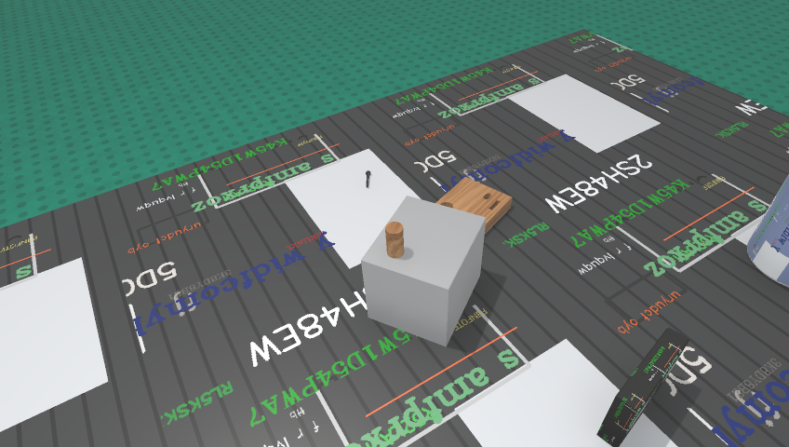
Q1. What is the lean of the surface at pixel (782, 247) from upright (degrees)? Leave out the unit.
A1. 0

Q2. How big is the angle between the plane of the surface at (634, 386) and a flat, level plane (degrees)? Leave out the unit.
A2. 0

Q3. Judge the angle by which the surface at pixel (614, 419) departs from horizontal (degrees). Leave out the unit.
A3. 90

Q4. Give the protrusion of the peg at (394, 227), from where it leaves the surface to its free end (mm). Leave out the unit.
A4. 26

